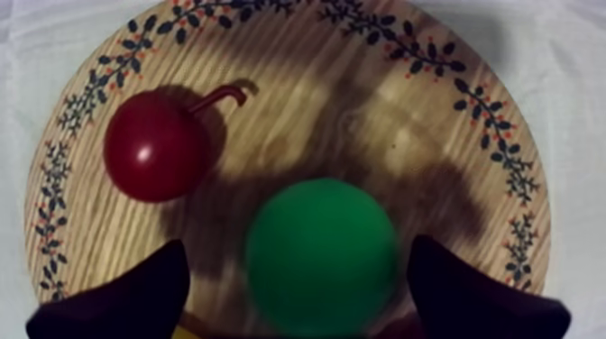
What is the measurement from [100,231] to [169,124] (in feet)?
0.28

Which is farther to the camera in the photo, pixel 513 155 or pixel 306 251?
pixel 513 155

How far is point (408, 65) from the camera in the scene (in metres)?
0.16

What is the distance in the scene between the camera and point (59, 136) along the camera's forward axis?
0.491 feet

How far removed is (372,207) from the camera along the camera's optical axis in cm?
13.1

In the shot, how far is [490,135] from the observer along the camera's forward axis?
0.16 meters

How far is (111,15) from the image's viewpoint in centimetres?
15.1

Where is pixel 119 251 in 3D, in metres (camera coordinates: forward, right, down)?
(0.162, -0.102, 0.043)

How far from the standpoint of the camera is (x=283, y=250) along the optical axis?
124 mm

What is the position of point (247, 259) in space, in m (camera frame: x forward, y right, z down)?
(0.132, -0.025, 0.034)

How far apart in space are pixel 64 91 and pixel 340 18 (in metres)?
0.15

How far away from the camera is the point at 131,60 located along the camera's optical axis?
0.490 ft

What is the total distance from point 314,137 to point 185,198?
69 millimetres

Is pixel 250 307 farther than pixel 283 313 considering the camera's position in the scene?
Yes

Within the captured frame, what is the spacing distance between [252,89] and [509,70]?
0.14m

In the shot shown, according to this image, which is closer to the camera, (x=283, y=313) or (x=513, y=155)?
(x=283, y=313)

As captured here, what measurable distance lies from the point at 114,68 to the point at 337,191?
12.4 cm

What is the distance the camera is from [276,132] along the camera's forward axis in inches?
6.36

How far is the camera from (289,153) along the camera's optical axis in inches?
6.41

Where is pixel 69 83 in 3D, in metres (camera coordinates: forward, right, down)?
(0.147, -0.126, -0.046)

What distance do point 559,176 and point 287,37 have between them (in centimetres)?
17.1
